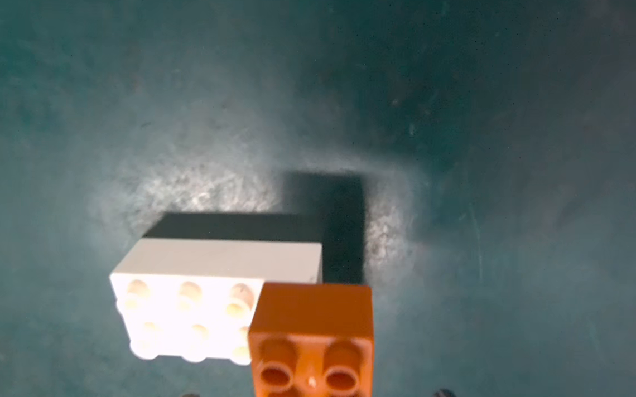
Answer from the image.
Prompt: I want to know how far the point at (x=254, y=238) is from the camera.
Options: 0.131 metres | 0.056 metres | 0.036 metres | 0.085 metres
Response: 0.131 metres

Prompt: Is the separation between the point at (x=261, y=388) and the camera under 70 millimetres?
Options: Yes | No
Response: No

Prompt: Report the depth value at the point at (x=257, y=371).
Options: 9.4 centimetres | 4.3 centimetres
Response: 9.4 centimetres

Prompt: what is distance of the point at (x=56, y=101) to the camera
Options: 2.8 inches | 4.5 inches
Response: 4.5 inches

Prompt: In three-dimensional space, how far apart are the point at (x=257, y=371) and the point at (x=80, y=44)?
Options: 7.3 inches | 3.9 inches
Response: 3.9 inches

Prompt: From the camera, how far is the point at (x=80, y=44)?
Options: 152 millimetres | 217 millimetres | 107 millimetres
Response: 107 millimetres

